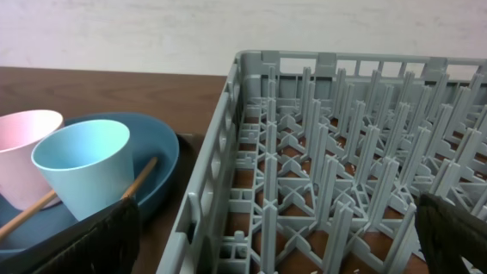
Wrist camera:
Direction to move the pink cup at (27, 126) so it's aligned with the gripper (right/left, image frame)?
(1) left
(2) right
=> 2
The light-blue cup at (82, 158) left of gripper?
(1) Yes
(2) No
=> 1
